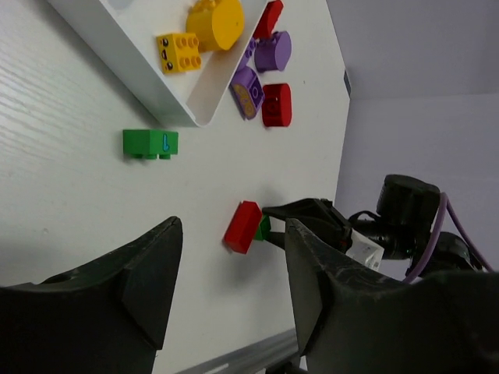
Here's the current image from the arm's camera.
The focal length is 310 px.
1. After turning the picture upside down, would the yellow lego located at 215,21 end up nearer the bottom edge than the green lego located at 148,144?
Yes.
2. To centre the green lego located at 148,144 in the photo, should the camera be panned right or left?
Left.
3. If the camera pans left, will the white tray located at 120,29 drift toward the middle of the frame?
Yes.
